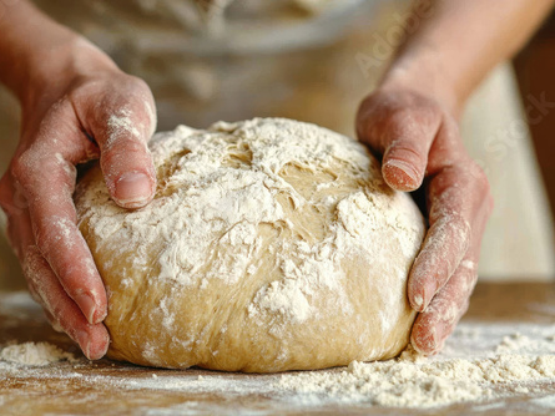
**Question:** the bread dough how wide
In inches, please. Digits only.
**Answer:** 7.7

